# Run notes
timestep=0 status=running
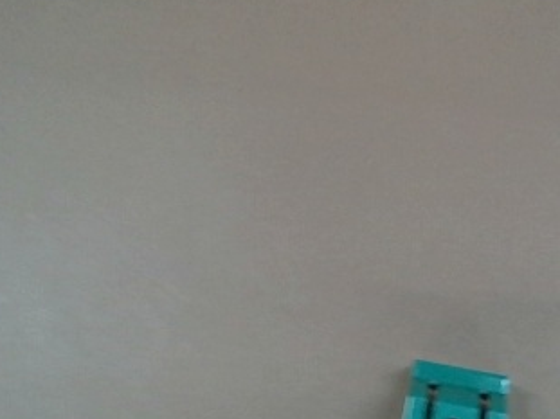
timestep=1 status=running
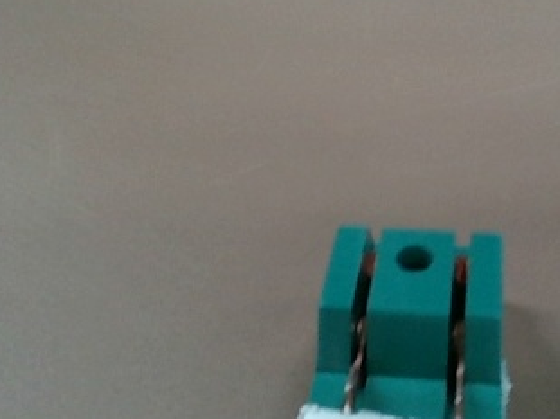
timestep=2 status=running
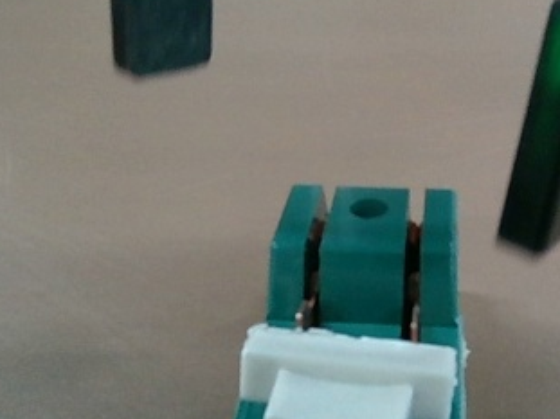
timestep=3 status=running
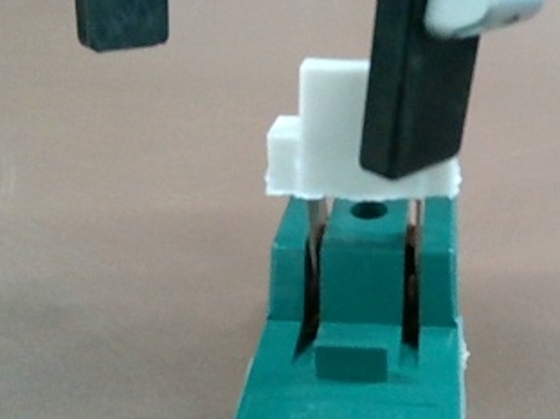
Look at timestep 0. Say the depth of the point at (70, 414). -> 355 mm
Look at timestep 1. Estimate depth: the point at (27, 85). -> 353 mm
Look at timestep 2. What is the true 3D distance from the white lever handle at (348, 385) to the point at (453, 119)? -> 217 mm
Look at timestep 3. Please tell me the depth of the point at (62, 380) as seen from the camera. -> 198 mm
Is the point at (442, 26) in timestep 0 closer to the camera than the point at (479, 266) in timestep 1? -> nope
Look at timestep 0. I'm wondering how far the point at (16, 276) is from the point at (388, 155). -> 204 mm
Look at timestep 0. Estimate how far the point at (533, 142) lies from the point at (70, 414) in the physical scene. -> 272 mm
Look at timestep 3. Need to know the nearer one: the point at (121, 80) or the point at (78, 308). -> the point at (78, 308)
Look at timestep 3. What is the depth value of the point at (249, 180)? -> 289 mm
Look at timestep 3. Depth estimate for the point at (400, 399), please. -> 133 mm
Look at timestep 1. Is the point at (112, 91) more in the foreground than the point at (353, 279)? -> nope
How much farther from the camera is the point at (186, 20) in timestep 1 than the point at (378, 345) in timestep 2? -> 262 mm
